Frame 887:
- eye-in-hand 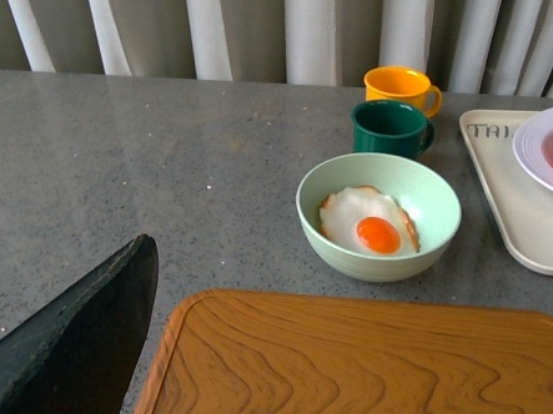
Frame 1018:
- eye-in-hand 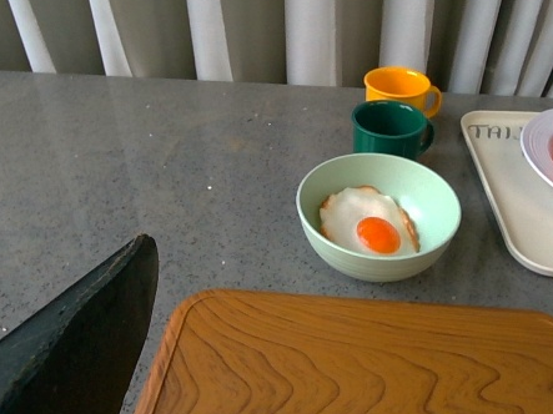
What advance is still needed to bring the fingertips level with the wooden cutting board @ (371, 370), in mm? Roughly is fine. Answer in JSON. {"result_mm": 126}
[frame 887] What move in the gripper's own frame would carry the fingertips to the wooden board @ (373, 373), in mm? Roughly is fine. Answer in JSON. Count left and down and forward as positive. {"left_mm": -33, "down_mm": 213, "forward_mm": 124}
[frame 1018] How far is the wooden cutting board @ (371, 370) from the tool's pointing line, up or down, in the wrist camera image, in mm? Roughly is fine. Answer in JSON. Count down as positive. {"down_mm": 214}
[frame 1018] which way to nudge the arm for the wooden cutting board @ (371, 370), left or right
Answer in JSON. {"result": "right"}
